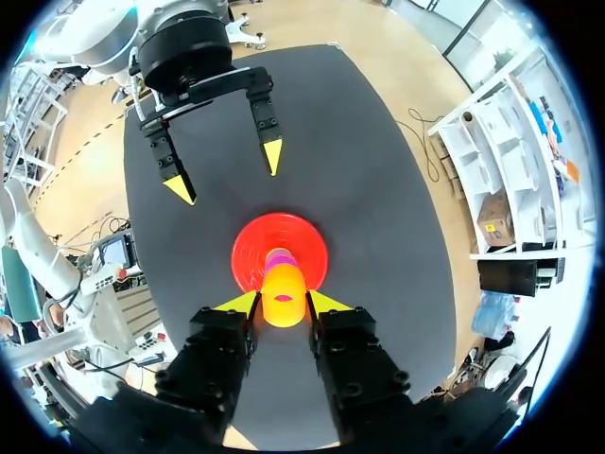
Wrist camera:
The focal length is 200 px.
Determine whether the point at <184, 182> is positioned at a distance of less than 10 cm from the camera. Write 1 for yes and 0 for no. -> 0
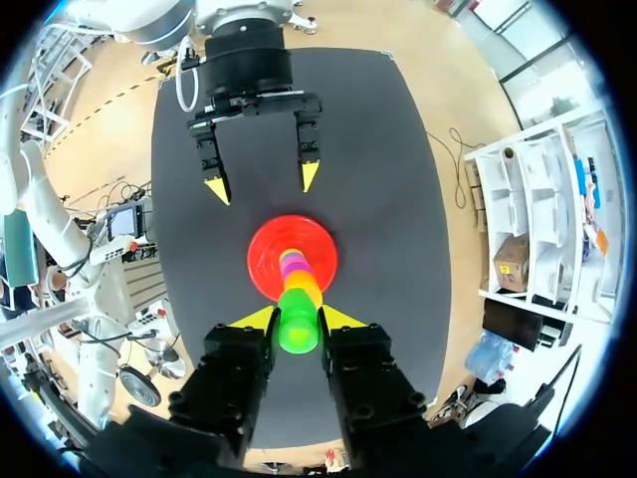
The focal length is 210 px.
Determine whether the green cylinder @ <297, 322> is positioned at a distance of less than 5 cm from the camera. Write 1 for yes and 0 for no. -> 0
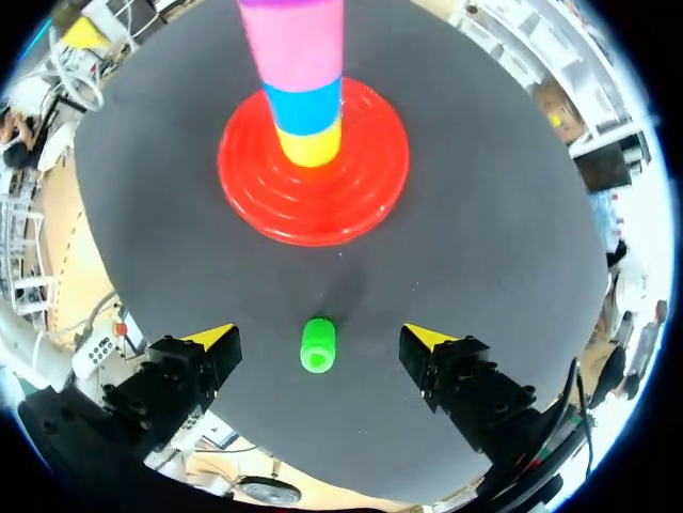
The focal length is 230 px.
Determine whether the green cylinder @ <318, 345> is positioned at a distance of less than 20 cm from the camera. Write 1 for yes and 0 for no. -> 1
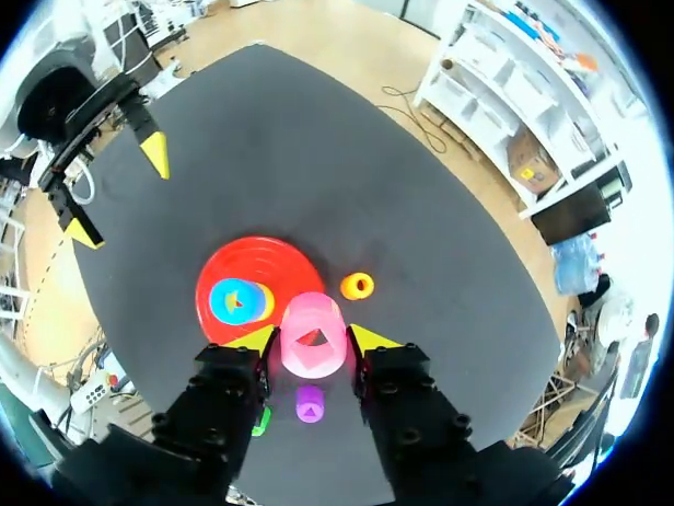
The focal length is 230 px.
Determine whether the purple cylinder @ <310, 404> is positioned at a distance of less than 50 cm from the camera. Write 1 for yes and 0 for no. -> 1
